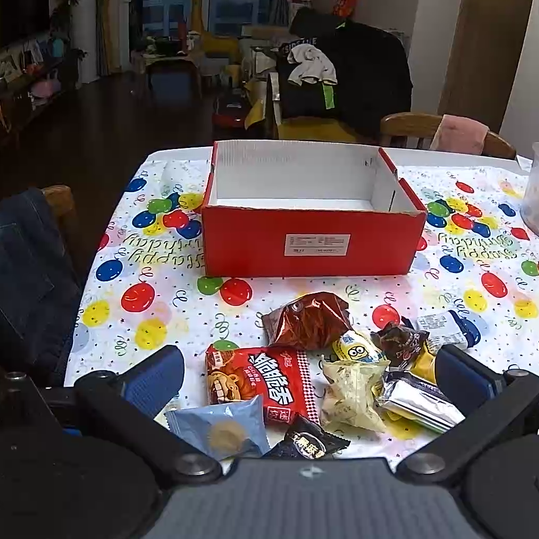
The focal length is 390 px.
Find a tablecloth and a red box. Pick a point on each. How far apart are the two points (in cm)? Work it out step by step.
Tablecloth: pixel (487, 273), depth ≈ 57.5 cm
Red box: pixel (313, 246), depth ≈ 49.5 cm
Gap in the image plane ≈ 27.8 cm
Depth gap = 57.5 - 49.5 = 8.0 cm
Straight-line distance = √(gap in the image plane² + depth gap²) = √(27.8² + 8.0²) = 28.9 cm
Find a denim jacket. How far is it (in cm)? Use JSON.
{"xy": [7, 273], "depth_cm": 48.5}
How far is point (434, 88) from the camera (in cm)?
236.8
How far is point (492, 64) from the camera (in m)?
2.341
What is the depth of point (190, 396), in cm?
36.6
